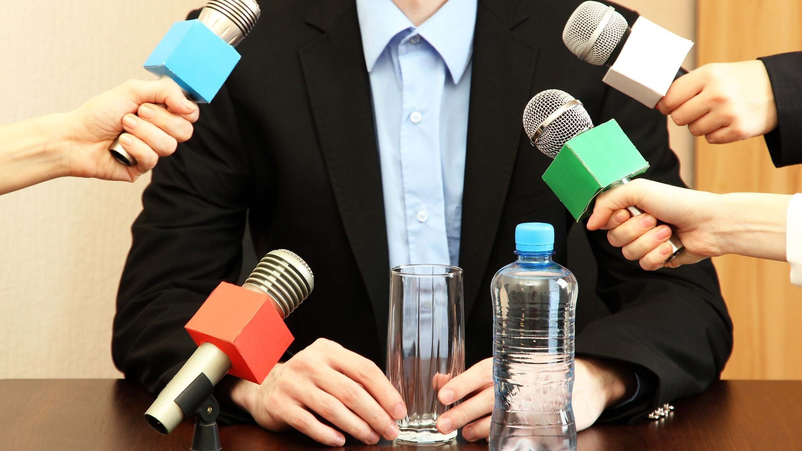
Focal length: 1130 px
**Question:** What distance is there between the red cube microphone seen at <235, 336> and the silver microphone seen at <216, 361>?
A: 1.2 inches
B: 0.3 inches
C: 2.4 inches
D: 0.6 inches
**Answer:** A

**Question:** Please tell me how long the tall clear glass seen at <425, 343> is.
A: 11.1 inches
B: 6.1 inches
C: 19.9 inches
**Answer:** B

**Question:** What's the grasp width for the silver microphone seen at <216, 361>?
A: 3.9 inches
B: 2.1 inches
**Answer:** B

